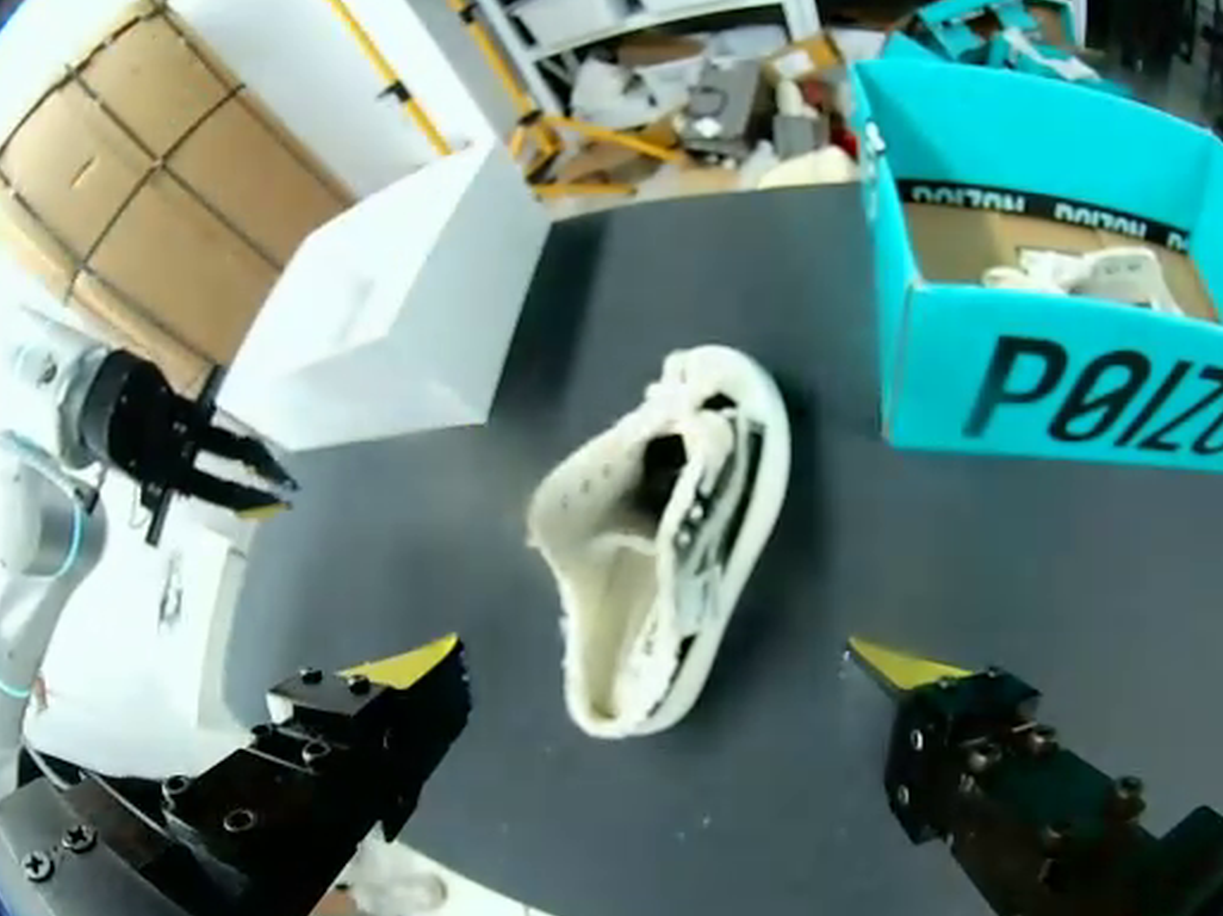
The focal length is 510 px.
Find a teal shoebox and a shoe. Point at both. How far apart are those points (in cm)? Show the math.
Teal shoebox: pixel (1085, 361), depth: about 18.3 cm
Shoe: pixel (668, 518), depth: about 24.0 cm
Gap in the image plane: about 22.6 cm
Depth gap = 24.0 - 18.3 = 5.7 cm
Total distance = sqrt(gap in the image plane^2 + depth gap^2) = sqrt(22.6^2 + 5.7^2) = 23.3 cm
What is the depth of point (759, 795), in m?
0.257
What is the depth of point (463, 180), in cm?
41.9
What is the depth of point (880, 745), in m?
0.080
